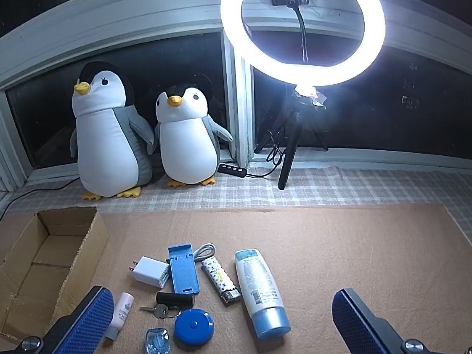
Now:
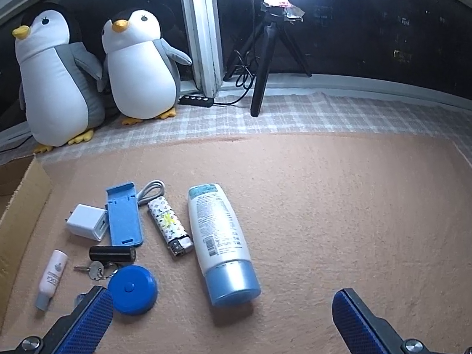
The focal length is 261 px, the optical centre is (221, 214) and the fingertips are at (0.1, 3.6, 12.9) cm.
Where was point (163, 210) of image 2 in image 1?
[215, 268]
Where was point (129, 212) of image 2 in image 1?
[188, 267]
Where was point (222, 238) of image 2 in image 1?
[264, 292]
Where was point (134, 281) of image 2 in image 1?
[197, 320]
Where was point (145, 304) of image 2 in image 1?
[205, 338]
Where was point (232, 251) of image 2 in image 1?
[271, 301]
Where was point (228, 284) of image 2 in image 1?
[268, 323]
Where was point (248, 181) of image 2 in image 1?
[279, 247]
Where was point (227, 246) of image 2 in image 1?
[268, 297]
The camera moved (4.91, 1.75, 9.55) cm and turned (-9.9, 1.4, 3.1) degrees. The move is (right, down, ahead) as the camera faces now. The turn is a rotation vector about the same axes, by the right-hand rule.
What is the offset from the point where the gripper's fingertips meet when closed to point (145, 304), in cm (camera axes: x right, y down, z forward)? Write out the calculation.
In image 1: (205, 338)
Lens distortion: too large to triangulate
Estimated depth ≈ 21.5 cm
Right of the camera ≈ -6.8 cm
Down from the camera ≈ 8.1 cm
From the fingertips = (right, down, depth) - fingertips = (-6.8, 8.1, 21.5) - (0.1, 3.6, 12.9) = (-6.9, 4.5, 8.6) cm
Between the fingers? no
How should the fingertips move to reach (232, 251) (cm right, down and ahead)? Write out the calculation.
In image 1: (271, 301)
Lens distortion: too large to triangulate
Estimated depth ≈ 22.2 cm
Right of the camera = (x - centre x) × depth / focal length = (232 - 221) × 22.2 / 261 = 0.9 cm
Down from the camera = (y - centre y) × depth / focal length = (251 - 214) × 22.2 / 261 = 3.1 cm
From the fingertips = (right, down, depth) - fingertips = (0.9, 3.1, 22.2) - (0.1, 3.6, 12.9) = (0.8, -0.5, 9.3) cm
Between the fingers? no
